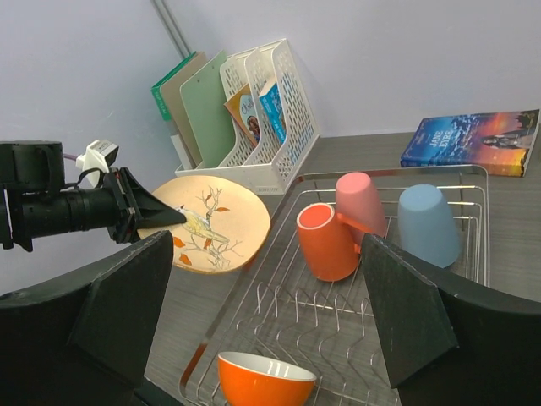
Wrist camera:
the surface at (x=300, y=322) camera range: 50.9 cm.
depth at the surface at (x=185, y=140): 82.5 cm.
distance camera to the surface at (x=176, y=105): 78.8 cm.
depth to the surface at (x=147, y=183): 88.9 cm.
